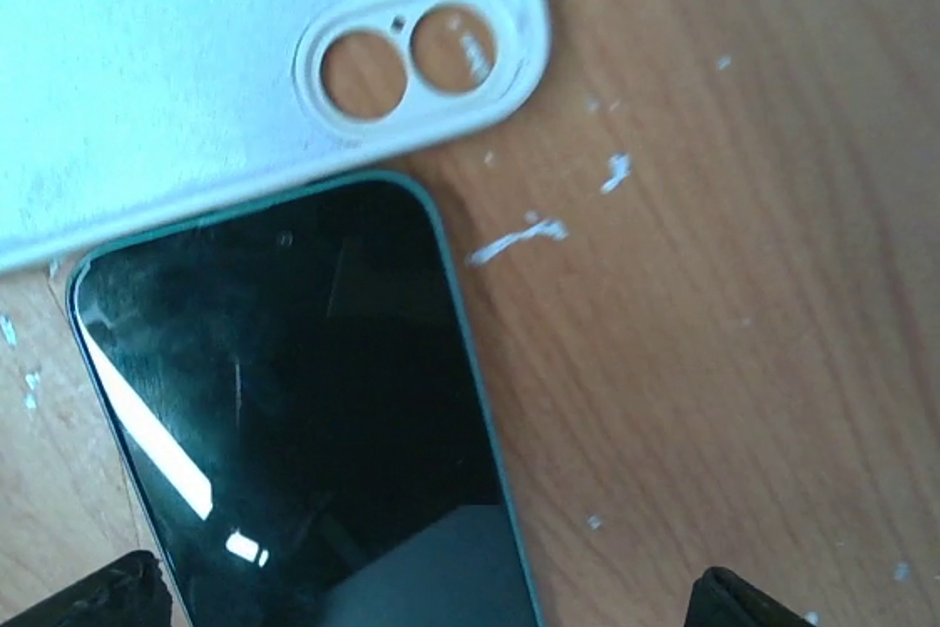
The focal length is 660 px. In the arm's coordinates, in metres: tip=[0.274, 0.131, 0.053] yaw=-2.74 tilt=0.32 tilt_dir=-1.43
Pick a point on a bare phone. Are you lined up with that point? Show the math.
Bare phone: pixel (276, 346)
Going straight down, the gripper lands at: (417, 489)
Offset right in the image ≈ -0.026 m
Offset up in the image ≈ 0.030 m
Image right, in the arm's axes = (cos(yaw), sin(yaw)) = (cos(-2.74), sin(-2.74)) = (-0.920, -0.391)
Image up, in the arm's axes = (-sin(yaw), cos(yaw)) = (0.391, -0.920)
Move = offset right · image right + offset up · image up = -0.026 · (-0.920, -0.391) + 0.030 · (0.391, -0.920) = (0.036, -0.017) m
New position = tip + move = (0.274, 0.131) + (0.036, -0.017) = (0.310, 0.114) m
Length of the move = √(0.036² + (-0.017)²) = 0.040 m
Lined up (within 0.02 m)? 0.040 ≥ 0.02, so no
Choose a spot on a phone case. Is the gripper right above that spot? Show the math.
Phone case: pixel (76, 106)
Going straight down, the gripper lands at: (417, 489)
Offset right in the image ≈ -0.062 m
Offset up in the image ≈ 0.075 m
Image right, in the arm's axes = (cos(yaw), sin(yaw)) = (cos(-2.74), sin(-2.74)) = (-0.920, -0.391)
Image up, in the arm's axes = (-sin(yaw), cos(yaw)) = (0.391, -0.920)
Move = offset right · image right + offset up · image up = -0.062 · (-0.920, -0.391) + 0.075 · (0.391, -0.920) = (0.086, -0.045) m
New position = tip + move = (0.274, 0.131) + (0.086, -0.045) = (0.360, 0.086) m
Length of the move = √(0.086² + (-0.045)²) = 0.097 m
Lined up (within 0.02 m)? 0.097 ≥ 0.02, so no
